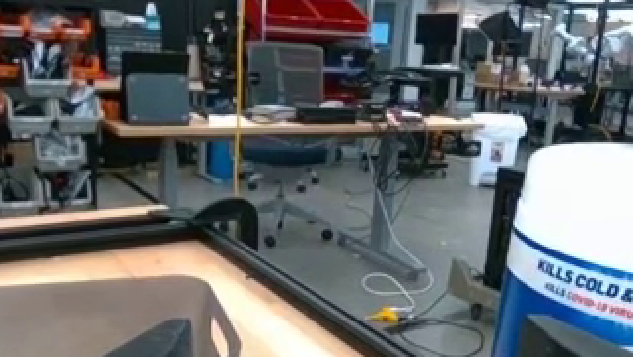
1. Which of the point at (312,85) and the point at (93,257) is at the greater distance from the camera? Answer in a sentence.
Ranking the point at (312,85) and the point at (93,257) by depth, the farther comes out as the point at (312,85).
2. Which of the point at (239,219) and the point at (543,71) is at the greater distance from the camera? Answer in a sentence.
Ranking the point at (239,219) and the point at (543,71) by depth, the farther comes out as the point at (543,71).
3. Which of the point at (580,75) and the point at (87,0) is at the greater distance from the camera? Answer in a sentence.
Ranking the point at (580,75) and the point at (87,0) by depth, the farther comes out as the point at (580,75).
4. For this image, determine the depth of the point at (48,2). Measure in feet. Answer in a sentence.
The photo places the point at (48,2) at a depth of 7.1 feet.
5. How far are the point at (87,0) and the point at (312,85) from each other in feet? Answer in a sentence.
The point at (312,85) lies at a distance from the point at (87,0) of about 3.8 feet.
